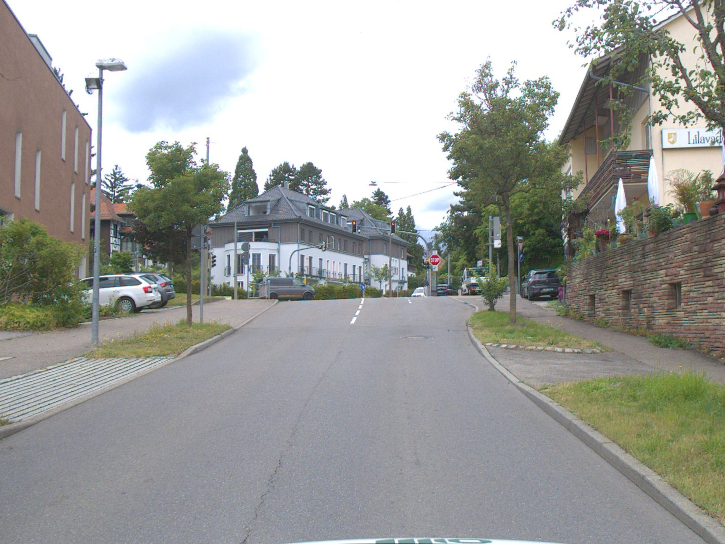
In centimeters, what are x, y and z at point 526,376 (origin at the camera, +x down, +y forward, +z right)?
(147, 1069, 242)

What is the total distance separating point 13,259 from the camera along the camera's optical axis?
2069 centimetres

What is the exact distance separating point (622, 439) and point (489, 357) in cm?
692

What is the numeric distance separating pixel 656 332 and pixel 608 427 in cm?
1057

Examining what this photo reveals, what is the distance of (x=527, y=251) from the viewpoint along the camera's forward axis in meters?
54.4

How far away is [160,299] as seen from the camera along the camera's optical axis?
2857cm

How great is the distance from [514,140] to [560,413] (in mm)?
9382

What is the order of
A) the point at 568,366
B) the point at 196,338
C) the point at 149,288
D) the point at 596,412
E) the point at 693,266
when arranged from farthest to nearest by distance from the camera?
the point at 149,288
the point at 196,338
the point at 693,266
the point at 568,366
the point at 596,412

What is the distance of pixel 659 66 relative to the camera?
7.09m

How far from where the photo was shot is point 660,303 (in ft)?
53.5

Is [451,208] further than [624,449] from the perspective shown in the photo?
Yes

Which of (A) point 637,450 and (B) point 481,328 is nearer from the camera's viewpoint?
(A) point 637,450

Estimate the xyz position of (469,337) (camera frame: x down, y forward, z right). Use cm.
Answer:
(147, 1715, 252)

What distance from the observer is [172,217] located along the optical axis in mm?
17415

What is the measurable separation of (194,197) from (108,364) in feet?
18.1

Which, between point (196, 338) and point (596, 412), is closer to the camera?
point (596, 412)

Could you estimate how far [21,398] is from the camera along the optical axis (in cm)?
961

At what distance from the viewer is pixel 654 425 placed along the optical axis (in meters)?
6.38

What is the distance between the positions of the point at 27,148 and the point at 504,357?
24903 mm

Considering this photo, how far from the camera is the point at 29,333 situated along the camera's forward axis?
63.0ft

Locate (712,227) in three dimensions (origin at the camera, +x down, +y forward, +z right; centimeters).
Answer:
(-83, 1392, 681)

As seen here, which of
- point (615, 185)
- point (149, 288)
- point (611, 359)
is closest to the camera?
point (611, 359)

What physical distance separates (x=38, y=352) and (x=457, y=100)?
36.1 ft
